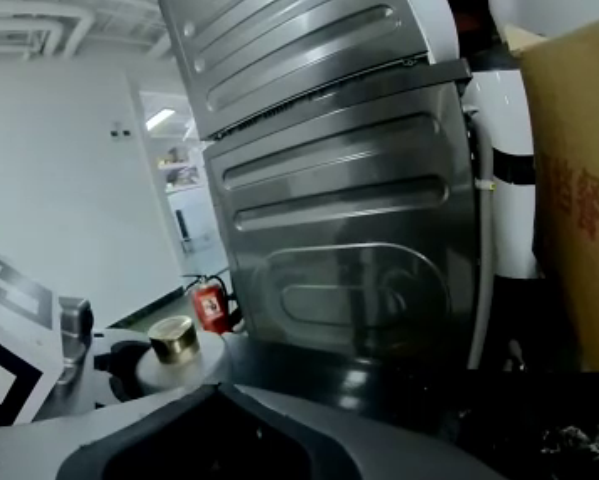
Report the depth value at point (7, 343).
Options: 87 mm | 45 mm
45 mm
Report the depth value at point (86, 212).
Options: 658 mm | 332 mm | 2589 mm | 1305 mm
1305 mm
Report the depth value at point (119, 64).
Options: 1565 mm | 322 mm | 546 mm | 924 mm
1565 mm
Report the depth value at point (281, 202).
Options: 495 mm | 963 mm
495 mm
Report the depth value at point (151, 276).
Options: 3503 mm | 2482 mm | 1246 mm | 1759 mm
1759 mm
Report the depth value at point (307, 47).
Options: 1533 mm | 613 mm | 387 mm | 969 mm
387 mm
